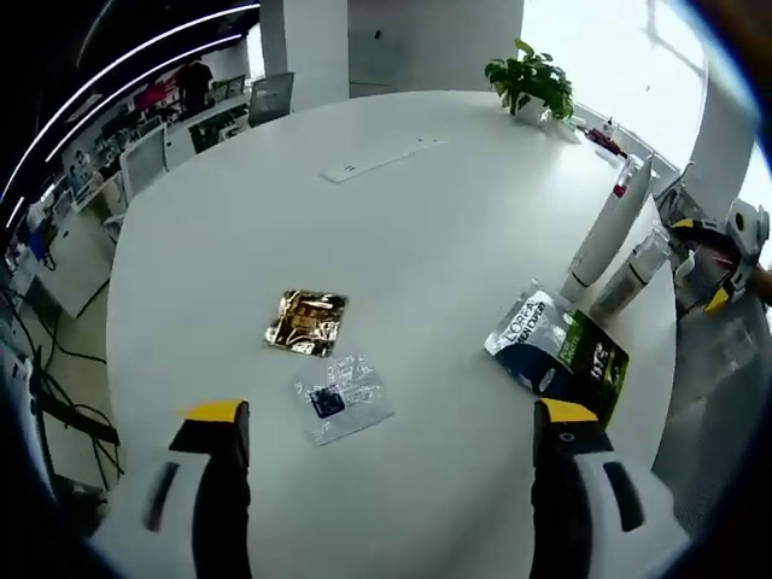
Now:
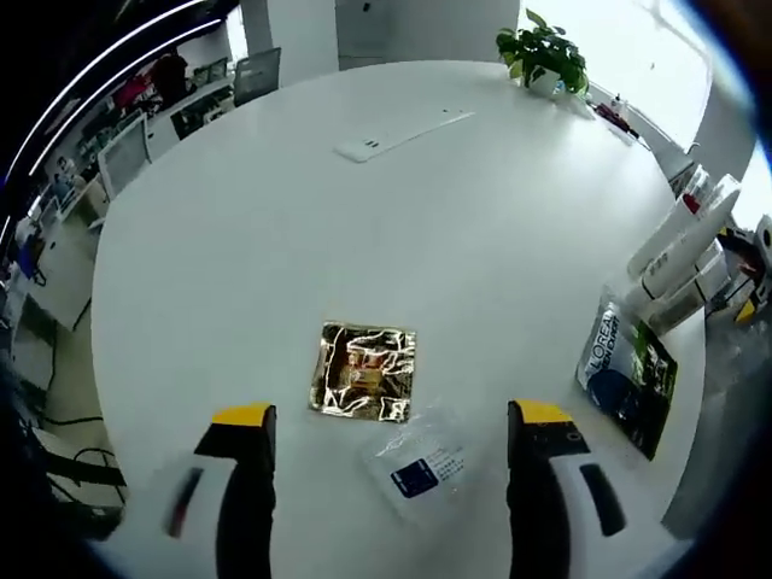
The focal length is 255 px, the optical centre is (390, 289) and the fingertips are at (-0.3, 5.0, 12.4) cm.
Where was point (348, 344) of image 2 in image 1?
[300, 301]
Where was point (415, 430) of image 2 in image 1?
[334, 364]
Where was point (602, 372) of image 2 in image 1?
[517, 345]
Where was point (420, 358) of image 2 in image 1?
[347, 315]
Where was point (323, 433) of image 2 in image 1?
[270, 360]
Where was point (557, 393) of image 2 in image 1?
[467, 356]
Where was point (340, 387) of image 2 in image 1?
[288, 329]
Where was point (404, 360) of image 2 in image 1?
[335, 314]
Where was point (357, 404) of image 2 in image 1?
[297, 342]
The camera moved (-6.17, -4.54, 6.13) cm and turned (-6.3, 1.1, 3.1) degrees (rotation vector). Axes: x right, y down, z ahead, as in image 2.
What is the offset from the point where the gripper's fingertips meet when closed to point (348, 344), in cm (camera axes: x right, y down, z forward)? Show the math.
Match in image 1: (300, 301)
Lens distortion: small
With the camera's turn undone = (300, 301) rotated by (6.3, -1.1, -3.1) degrees = (294, 278)
Parallax in y = 278 - 344 = -66 px
Pixels from centre = 278 - 289 = -11 px
Depth = (focal length × move down - pixels from centre × move ahead) / parallax = (255 × (-4.54) - (-11) × 6.13) / (-66) = (-1157.7 - (-67.43)) / (-66) = -1090.27 / (-66) = 16.5 cm
Right of the camera = (x - centre x) × depth / focal length = (348 - 390) × 16.5 / 255 = -2.7 cm
Down from the camera = (y - centre y) × depth / focal length = (344 - 289) × 16.5 / 255 = 3.6 cm
From the fingertips = (right, down, depth) - fingertips = (-2.7, 3.6, 16.5) - (-0.3, 5.0, 12.4) = (-2.4, -1.4, 4.1) cm
If I closed now, would that point be between the fingertips? no
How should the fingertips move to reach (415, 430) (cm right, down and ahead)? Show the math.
Match in image 1: (334, 364)
Lens distortion: too large to triangulate
Estimated depth ≈ 13.8 cm
Right of the camera ≈ 1.5 cm
Down from the camera ≈ 8.6 cm
From the fingertips = (right, down, depth) - fingertips = (1.5, 8.6, 13.8) - (-0.3, 5.0, 12.4) = (1.8, 3.6, 1.4) cm
If I closed now, would that point be between the fingertips? no
